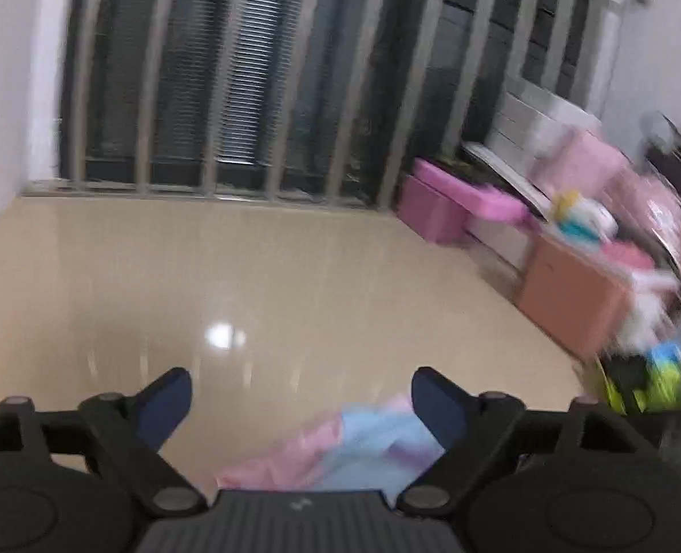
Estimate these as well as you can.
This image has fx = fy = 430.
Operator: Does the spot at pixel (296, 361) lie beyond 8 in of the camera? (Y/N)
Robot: Y.
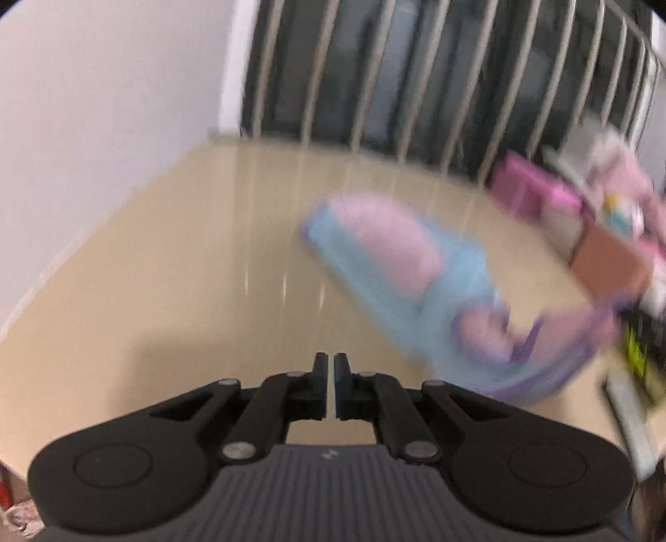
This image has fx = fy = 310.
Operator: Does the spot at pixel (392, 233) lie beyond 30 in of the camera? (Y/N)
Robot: N.
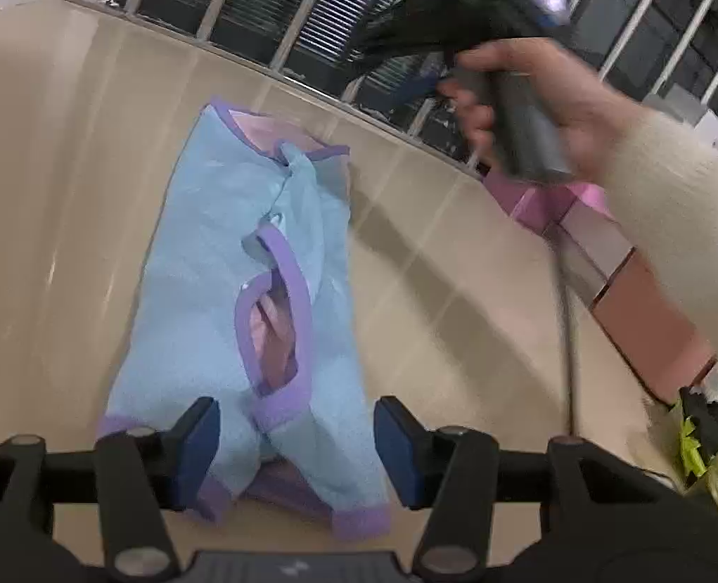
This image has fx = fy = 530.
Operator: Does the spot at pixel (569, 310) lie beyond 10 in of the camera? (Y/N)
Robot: Y.
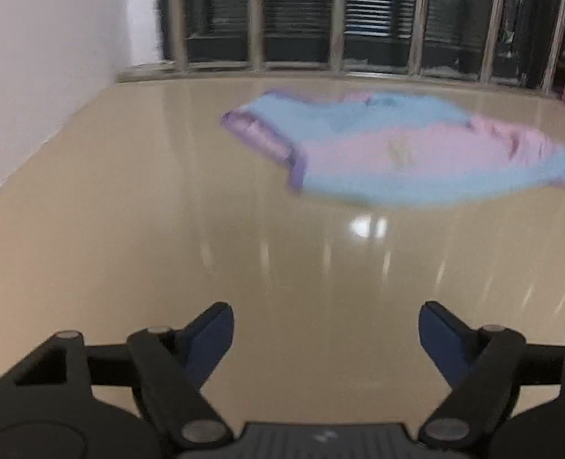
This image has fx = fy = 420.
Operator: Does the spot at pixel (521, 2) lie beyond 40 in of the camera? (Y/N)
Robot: N.
